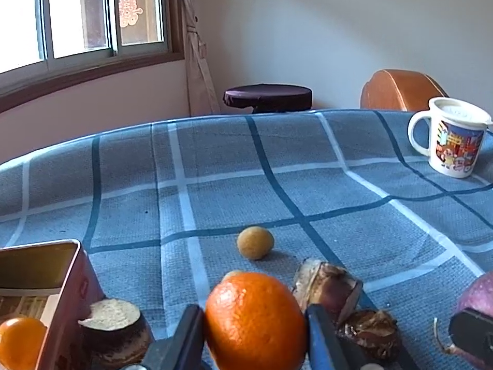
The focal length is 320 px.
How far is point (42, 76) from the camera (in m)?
1.036
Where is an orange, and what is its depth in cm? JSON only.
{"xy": [256, 326], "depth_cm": 10.2}
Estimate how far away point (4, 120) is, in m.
0.857
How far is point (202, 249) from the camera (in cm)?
26.1
